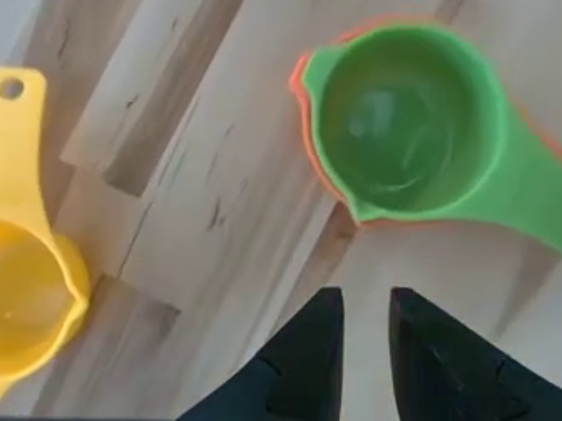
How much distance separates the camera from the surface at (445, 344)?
7.8 cm.
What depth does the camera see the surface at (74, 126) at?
27.6 cm.
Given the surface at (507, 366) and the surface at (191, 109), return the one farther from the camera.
The surface at (191, 109).
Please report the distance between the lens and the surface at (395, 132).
26.3 cm.
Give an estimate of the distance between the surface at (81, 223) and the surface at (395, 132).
16.2 cm.
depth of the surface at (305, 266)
27.4 cm.
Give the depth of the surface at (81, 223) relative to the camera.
27.6 cm.
